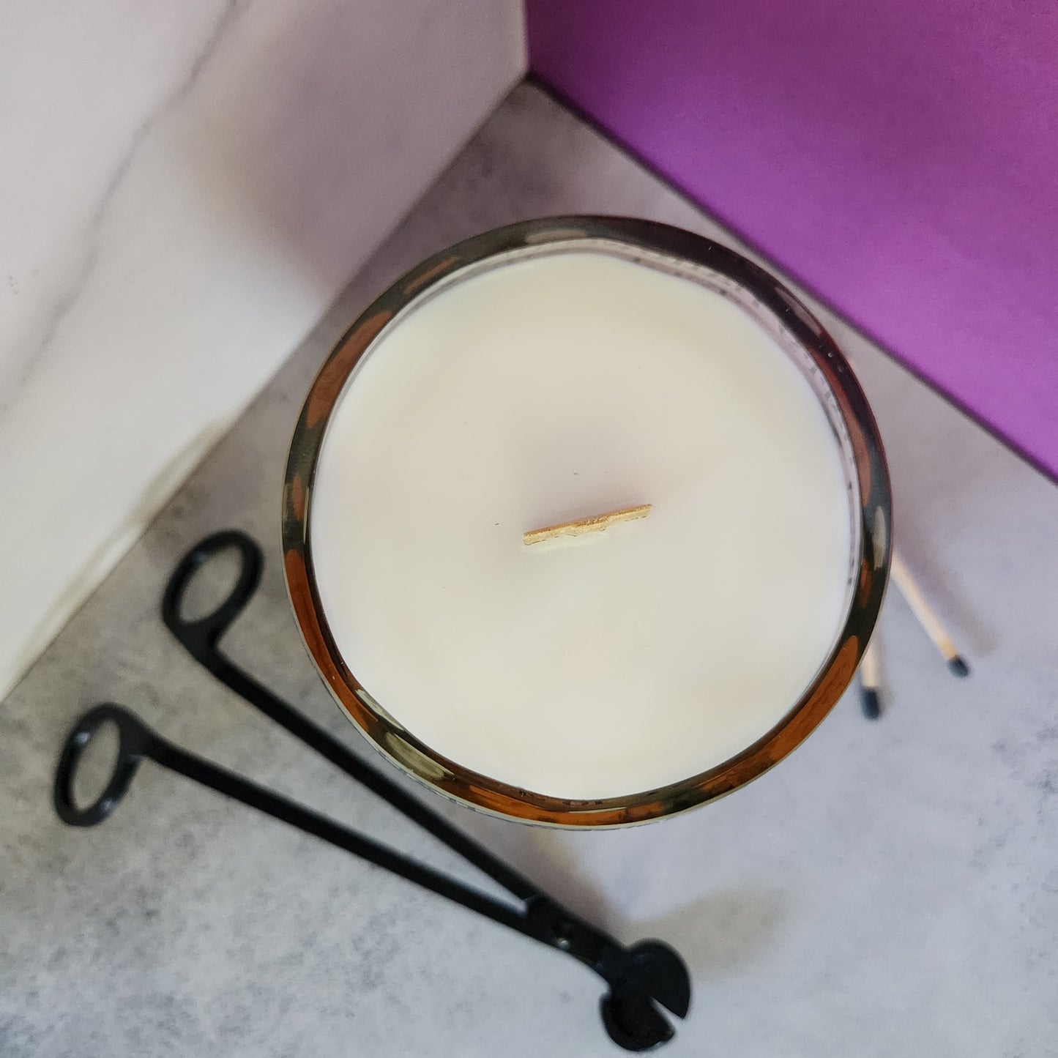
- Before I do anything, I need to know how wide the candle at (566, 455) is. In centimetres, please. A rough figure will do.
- ~7 centimetres
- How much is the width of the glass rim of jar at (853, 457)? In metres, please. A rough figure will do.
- ~0.08 metres
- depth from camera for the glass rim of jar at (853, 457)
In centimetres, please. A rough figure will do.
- ~18 centimetres
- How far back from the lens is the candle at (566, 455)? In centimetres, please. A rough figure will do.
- ~18 centimetres
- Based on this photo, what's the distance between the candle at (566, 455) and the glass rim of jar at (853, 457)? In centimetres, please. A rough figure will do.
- ~4 centimetres
